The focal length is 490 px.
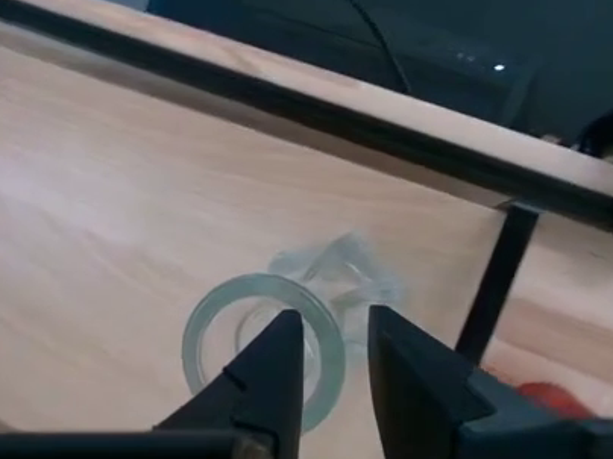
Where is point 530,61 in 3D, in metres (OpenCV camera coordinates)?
(0.309, -0.233, 0.696)

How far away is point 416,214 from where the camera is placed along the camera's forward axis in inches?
8.83

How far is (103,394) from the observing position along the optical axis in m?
0.251

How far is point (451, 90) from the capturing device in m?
0.710

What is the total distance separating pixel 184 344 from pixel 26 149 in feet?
0.461

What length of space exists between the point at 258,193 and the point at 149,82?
23.6cm

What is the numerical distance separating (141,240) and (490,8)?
95.5 centimetres

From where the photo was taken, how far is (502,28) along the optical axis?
968 millimetres

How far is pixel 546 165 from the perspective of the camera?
1.129ft

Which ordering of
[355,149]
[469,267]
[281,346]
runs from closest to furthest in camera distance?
[281,346]
[469,267]
[355,149]

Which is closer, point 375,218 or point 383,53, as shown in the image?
point 375,218

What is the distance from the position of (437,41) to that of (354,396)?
625 mm

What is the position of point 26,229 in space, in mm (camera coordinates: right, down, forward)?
(-154, 0, 264)

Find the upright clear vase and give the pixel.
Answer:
(223, 299)

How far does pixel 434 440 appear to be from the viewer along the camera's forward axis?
6.8 centimetres

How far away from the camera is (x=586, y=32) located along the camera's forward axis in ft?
3.101

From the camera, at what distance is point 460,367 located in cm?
7.5

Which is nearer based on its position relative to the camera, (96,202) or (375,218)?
(375,218)
